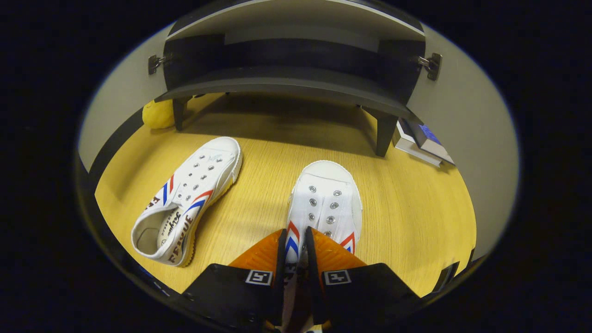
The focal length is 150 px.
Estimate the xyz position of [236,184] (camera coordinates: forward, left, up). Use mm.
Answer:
(195, 86, -23)

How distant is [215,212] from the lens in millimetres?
163

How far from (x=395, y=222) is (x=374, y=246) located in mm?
58

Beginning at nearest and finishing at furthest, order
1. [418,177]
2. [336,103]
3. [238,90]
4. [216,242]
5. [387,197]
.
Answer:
[216,242] → [238,90] → [387,197] → [418,177] → [336,103]

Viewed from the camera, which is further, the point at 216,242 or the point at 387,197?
the point at 387,197

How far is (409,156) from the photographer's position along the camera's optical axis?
0.944 ft

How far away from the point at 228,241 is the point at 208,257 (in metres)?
0.039

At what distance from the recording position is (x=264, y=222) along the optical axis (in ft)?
0.544

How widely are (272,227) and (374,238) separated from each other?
13.8cm

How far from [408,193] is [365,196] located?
101 millimetres

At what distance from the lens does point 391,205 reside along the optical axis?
0.644 feet

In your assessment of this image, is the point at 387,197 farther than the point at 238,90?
Yes

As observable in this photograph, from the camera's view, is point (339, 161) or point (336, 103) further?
point (336, 103)

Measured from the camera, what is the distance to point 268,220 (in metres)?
0.168

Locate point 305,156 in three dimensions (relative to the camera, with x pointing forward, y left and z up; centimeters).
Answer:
(24.6, -1.4, 2.6)

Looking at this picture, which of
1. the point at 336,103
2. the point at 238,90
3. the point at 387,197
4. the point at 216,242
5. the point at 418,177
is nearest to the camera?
the point at 216,242

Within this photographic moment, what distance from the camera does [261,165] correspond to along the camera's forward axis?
22.1 centimetres

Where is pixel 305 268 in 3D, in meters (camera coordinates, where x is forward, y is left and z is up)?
(0.096, -0.007, -0.092)

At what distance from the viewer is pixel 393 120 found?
204 millimetres

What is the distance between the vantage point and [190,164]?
0.159m

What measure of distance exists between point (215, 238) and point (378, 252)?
0.209m

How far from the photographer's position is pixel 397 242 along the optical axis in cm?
15.4

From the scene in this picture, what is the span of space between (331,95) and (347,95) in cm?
2.0
